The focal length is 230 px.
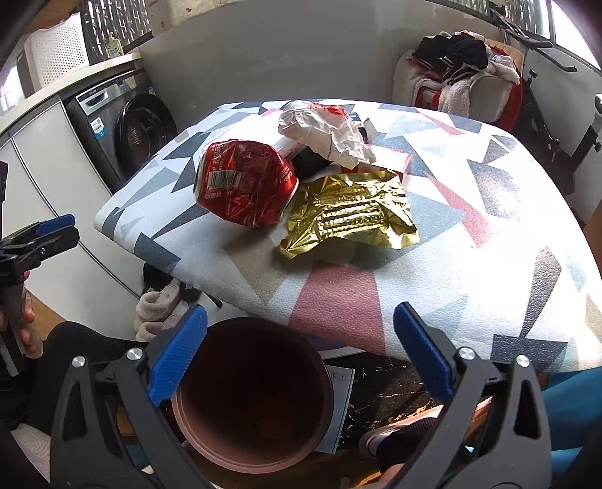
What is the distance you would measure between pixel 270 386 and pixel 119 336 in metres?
0.624

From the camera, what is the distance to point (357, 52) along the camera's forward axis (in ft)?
2.959

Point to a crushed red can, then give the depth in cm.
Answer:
(245, 182), 21.8 cm

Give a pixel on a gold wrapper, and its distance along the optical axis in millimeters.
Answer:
(349, 214), 214 millimeters

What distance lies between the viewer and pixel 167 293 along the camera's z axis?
785 millimetres

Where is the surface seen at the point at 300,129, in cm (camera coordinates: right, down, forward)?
(-0.1, -12.4, 23.7)

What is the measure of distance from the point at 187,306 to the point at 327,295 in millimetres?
760

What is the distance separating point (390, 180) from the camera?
24.6 centimetres

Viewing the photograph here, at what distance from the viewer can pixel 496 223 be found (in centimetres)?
20.6

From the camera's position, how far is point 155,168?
1.468 ft

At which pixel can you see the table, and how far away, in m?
[470, 263], 0.184 m

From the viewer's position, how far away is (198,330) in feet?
0.331

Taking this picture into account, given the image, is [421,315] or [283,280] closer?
[421,315]

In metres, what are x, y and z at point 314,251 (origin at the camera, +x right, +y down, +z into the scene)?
(0.013, 0.010, 0.226)

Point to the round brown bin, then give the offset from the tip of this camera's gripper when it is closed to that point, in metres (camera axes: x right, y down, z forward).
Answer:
(252, 394), offset (-0.109, 0.303, 0.294)

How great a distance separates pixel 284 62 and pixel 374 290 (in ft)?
4.082

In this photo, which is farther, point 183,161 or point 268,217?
point 183,161

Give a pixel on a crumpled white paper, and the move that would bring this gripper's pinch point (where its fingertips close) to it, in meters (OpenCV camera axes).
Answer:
(327,134), offset (0.028, -0.154, 0.105)

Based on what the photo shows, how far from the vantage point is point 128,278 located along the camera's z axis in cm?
74.1

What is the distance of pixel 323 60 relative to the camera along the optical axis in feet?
3.096

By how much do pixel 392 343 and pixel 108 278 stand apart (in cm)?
90.9

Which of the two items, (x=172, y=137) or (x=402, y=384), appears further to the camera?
(x=172, y=137)
